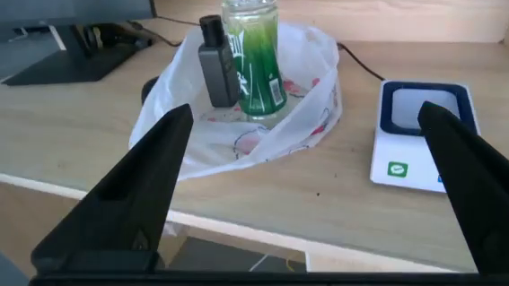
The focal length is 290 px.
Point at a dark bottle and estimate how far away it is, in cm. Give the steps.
Position in the image: (214, 52)
Edge pixels: (205, 16), (228, 106)
Size in the image = sqrt((228 - 205)**2 + (106 - 16)**2) = 93 px
Actual size ~ 12.7 cm
Distance = focal length * actual size / size in the image = 290 * 12.7 / 93 = 39.6 cm
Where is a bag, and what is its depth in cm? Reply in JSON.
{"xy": [232, 143], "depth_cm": 36.5}
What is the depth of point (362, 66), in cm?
51.6
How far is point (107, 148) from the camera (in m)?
0.395
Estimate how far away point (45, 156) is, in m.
0.392
